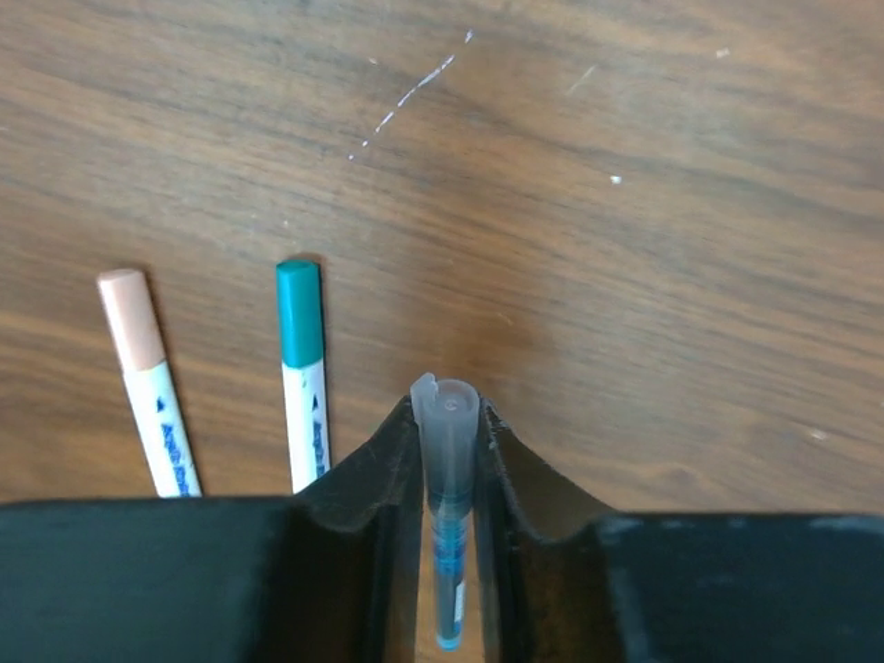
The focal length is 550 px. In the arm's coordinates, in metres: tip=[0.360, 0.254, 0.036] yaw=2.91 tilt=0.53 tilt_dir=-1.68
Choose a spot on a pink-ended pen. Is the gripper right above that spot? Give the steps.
Pink-ended pen: at (145, 375)
Spot straight below the gripper: (447, 405)
Gap right in the picture ≈ -0.096 m
Gap up in the picture ≈ -0.001 m
Picture right, in the arm's axes = (cos(yaw), sin(yaw)) = (cos(2.91), sin(2.91)) = (-0.973, 0.230)
Picture up, in the arm's axes = (-sin(yaw), cos(yaw)) = (-0.230, -0.973)
Move = gap right × picture right + gap up × picture up = -0.096 × (-0.973, 0.230) + (-0.001) × (-0.230, -0.973) = (0.094, -0.021) m
Goal = tip + move = (0.360, 0.254) + (0.094, -0.021) = (0.454, 0.233) m
Distance to move = √(0.094² + (-0.021)²) = 0.096 m
Lined up (within 0.02 m)? 0.096 ≥ 0.02, so no
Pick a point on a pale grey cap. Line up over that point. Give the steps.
Pale grey cap: at (445, 405)
Spot straight below the gripper: (447, 405)
Gap right in the picture ≈ 0.001 m
Gap up in the picture ≈ 0.008 m
Picture right, in the arm's axes = (cos(yaw), sin(yaw)) = (cos(2.91), sin(2.91)) = (-0.973, 0.230)
Picture up, in the arm's axes = (-sin(yaw), cos(yaw)) = (-0.230, -0.973)
Move = gap right × picture right + gap up × picture up = 0.001 × (-0.973, 0.230) + 0.008 × (-0.230, -0.973) = (-0.003, -0.008) m
Goal = tip + move = (0.360, 0.254) + (-0.003, -0.008) = (0.357, 0.246) m
Distance to move = √((-0.003)² + (-0.008)²) = 0.009 m
Lined up before moving (within 0.02 m)? 0.009 < 0.02, so yes
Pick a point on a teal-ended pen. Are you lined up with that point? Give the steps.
Teal-ended pen: at (304, 375)
Spot straight below the gripper: (447, 405)
Gap right in the picture ≈ -0.045 m
Gap up in the picture ≈ 0.002 m
Picture right, in the arm's axes = (cos(yaw), sin(yaw)) = (cos(2.91), sin(2.91)) = (-0.973, 0.230)
Picture up, in the arm's axes = (-sin(yaw), cos(yaw)) = (-0.230, -0.973)
Move = gap right × picture right + gap up × picture up = -0.045 × (-0.973, 0.230) + 0.002 × (-0.230, -0.973) = (0.043, -0.012) m
Goal = tip + move = (0.360, 0.254) + (0.043, -0.012) = (0.403, 0.242) m
Distance to move = √(0.043² + (-0.012)²) = 0.045 m
Lined up (within 0.02 m)? 0.045 ≥ 0.02, so no
